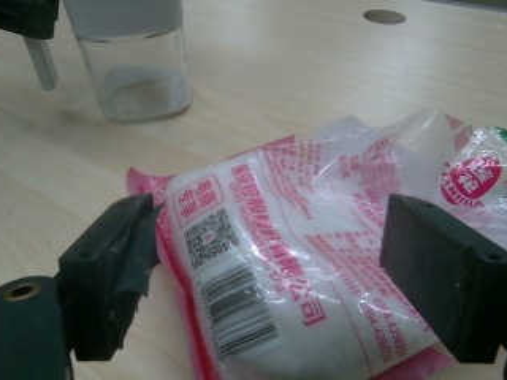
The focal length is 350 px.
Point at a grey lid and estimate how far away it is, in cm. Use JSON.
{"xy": [103, 19], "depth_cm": 20.4}
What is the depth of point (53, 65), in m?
0.259
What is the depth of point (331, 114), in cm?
27.4
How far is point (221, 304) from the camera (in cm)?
12.0
